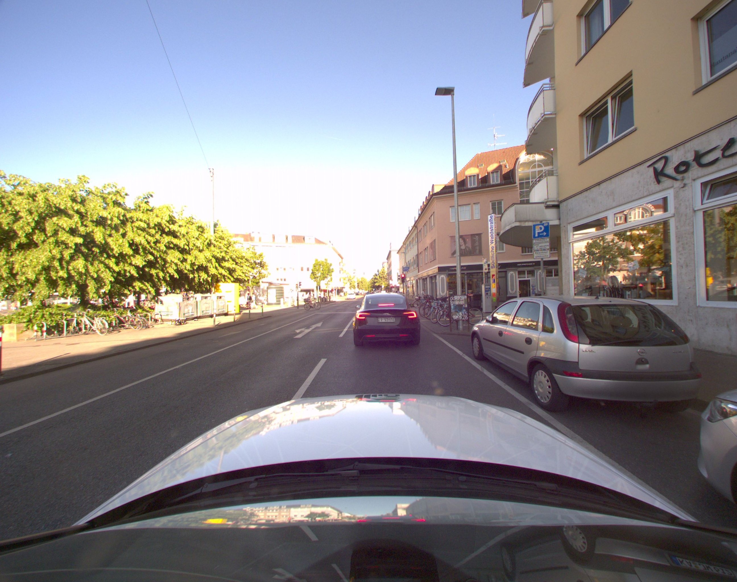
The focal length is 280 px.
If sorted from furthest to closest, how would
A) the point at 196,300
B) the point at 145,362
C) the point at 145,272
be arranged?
the point at 196,300, the point at 145,272, the point at 145,362

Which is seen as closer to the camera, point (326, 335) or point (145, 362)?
point (145, 362)

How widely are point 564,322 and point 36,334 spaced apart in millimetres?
16461

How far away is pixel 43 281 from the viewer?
36.1 ft

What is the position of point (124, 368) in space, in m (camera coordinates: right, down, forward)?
(-5.63, 1.77, 6.24)

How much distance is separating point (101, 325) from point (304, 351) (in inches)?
415

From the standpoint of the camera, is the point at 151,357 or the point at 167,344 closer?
the point at 151,357

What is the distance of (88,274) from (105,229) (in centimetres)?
283

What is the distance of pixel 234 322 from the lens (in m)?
15.8

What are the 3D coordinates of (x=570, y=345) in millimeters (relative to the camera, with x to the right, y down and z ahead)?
(2310, 652, 3237)

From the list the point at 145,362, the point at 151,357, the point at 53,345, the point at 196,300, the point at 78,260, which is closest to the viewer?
the point at 145,362

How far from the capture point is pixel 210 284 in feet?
66.2

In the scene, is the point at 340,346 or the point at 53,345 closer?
the point at 340,346

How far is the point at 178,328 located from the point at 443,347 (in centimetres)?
1334

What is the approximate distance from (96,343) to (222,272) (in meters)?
11.2

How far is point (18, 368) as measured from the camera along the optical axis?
21.7 feet

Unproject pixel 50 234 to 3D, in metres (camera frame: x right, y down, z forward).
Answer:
(-13.74, -2.32, 11.71)

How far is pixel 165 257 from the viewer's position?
15.4 metres

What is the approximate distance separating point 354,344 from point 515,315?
434cm

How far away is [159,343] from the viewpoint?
32.3ft

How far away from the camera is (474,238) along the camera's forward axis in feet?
89.4

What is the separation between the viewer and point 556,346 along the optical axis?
3.32 metres

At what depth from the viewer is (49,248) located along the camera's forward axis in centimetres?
1053
